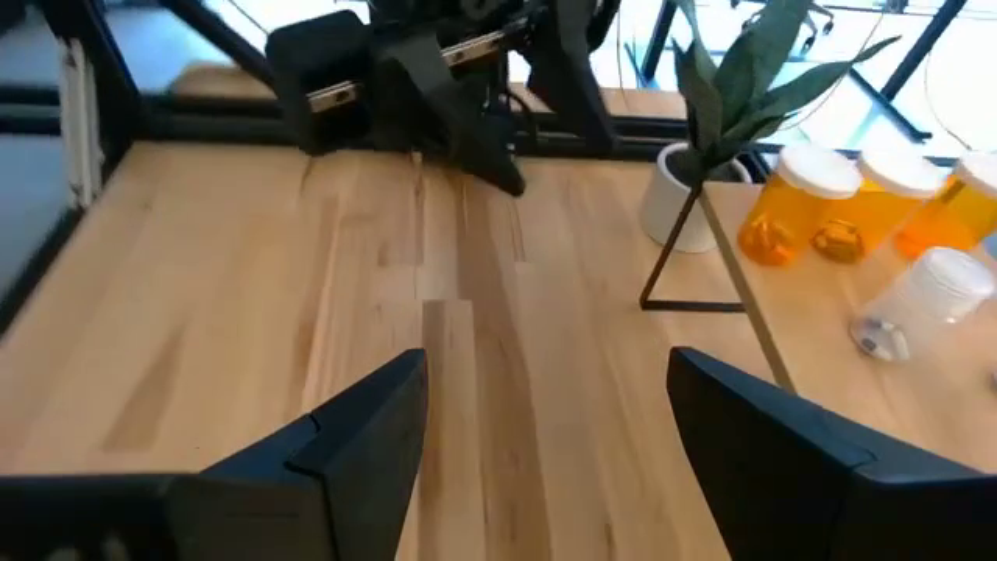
Q: With the gripper at the image centre, which of its sides is more likely to bump the white round cap located at 951,278, left or right?
A) right
B) left
A: A)
Q: Which side of the small orange bottle located at 815,178 do I put my fingers on to slide it closer to the gripper, left or right, in the camera view?
A) left
B) right
A: B)
Q: If the robot must leave behind whichever item appears nearer the bottom of the photo, which of the small orange bottle located at 815,178 or the white round cap located at 951,278 does it take?
A) the small orange bottle
B) the white round cap
A: A)
